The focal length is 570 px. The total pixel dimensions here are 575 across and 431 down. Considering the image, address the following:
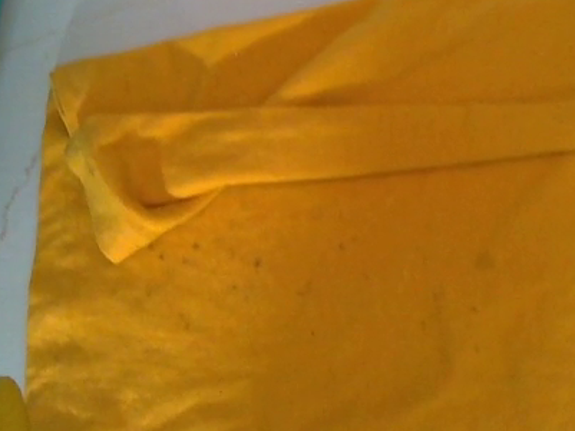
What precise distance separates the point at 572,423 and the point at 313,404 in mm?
108

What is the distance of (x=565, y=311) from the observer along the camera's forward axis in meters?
0.242

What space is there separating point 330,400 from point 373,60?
6.13 inches

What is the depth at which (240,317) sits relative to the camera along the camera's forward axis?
0.832 feet

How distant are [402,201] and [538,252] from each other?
6.4cm

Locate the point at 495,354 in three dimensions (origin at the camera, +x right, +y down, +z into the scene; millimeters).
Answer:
(89, 59, 241)

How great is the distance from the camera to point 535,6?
0.272 m

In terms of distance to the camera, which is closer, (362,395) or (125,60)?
(362,395)

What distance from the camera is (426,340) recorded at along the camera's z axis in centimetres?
24.5

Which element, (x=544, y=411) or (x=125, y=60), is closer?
(x=544, y=411)

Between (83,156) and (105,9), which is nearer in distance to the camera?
(83,156)

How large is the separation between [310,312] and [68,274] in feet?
0.373

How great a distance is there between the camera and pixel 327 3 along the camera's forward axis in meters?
0.286

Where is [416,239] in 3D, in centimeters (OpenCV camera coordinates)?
(5.8, 1.1, 25.5)

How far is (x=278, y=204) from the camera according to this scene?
263 millimetres

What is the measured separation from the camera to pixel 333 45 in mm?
267

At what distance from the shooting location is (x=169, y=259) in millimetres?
262

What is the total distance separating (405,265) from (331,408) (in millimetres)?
69

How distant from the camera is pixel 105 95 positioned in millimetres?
275

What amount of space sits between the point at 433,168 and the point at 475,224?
0.032 m

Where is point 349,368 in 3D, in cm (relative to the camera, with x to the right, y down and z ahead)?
(2.7, 6.6, 24.5)
